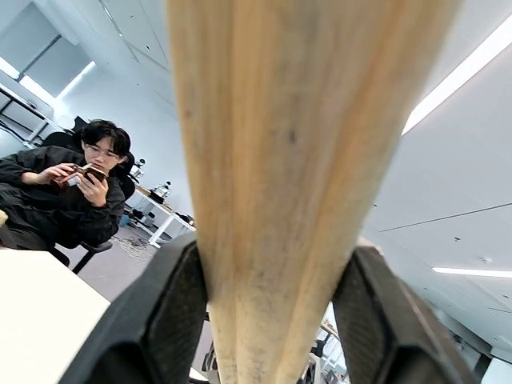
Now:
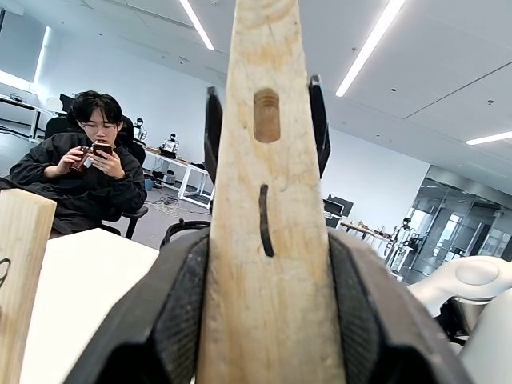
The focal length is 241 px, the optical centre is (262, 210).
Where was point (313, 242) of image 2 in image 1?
moved
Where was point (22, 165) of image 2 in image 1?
[2, 162]
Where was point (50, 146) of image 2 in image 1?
[42, 155]
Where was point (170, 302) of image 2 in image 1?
on the gripper
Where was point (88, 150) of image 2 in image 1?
[79, 170]
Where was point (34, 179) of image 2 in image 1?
[6, 179]
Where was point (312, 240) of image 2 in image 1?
moved
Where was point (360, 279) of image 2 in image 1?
on the gripper
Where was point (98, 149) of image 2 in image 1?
[91, 172]
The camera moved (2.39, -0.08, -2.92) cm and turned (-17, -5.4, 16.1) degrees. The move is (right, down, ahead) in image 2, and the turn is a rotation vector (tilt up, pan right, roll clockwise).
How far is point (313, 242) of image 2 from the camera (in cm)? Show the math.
Same point in image 1: it moved, so can't triangulate
Estimated depth ≈ 8.1 cm
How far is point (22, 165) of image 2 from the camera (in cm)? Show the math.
Same point in image 1: (2, 162)
Lens distortion: small
Without the rotation = (2, 162) rotated by (17, 5.4, -16.1) degrees = (21, 163)
Disparity in y = 163 - 165 = -2 px, too small to triangulate
Estimated depth ≈ 103.8 cm
